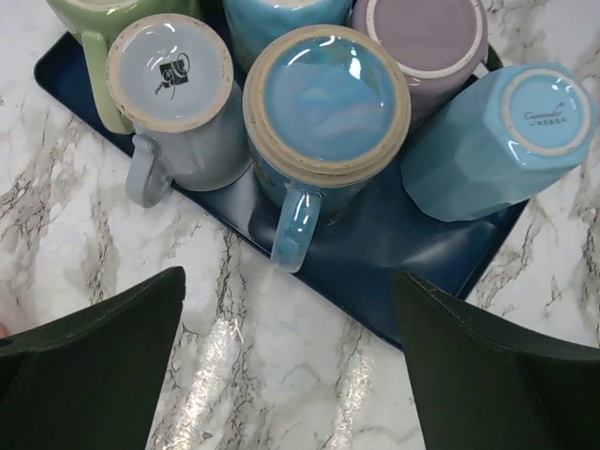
Compared with the jaws, the purple-based mug seen at (436, 37) is off to the right.
Compared with the jaws, the light blue faceted mug seen at (519, 127) is off to the right.
Compared with the jaws, the dark blue tray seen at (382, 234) is off to the right.
